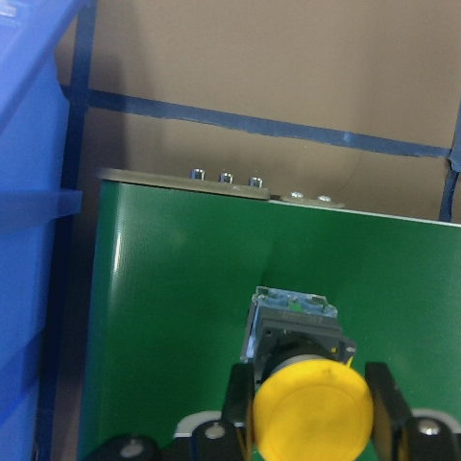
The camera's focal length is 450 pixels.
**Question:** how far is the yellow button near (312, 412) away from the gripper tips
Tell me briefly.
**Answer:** The straight-line distance between the gripper tips and the yellow button near (312, 412) is 0.034 m.

